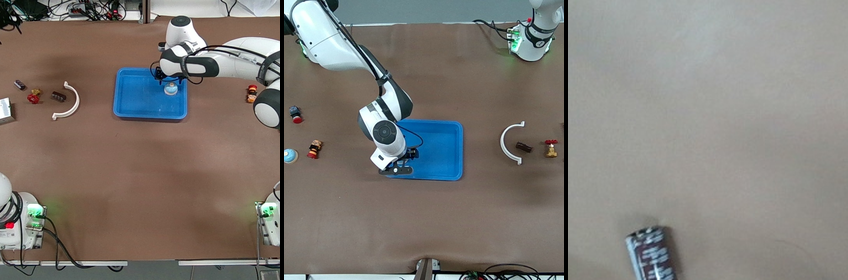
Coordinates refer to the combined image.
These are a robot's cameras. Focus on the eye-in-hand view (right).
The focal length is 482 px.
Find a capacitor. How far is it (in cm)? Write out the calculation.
Location: (654, 260)
Edges: (632, 265), (671, 256)
Size in pixels = √((671 - 632)² + (265 - 256)²) = 40 px
Physical size ≈ 2.9 cm
Depth = focal length × physical size / size in pixels = 482 × 2.9 / 40 = 34.9 cm
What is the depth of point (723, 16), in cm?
35.5
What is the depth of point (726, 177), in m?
0.373
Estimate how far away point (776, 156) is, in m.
0.369
